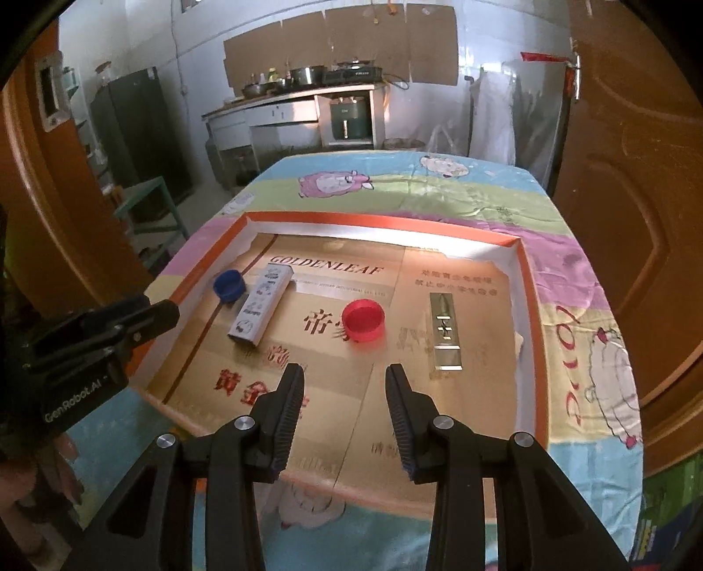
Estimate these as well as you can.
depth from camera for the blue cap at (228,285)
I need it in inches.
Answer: approximately 9.1 inches
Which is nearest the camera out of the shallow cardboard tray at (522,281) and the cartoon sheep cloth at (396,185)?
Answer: the shallow cardboard tray
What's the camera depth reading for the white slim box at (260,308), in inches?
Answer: approximately 8.2 inches
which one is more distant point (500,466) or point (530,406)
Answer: point (530,406)
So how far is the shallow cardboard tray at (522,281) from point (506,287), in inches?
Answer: approximately 0.7 inches
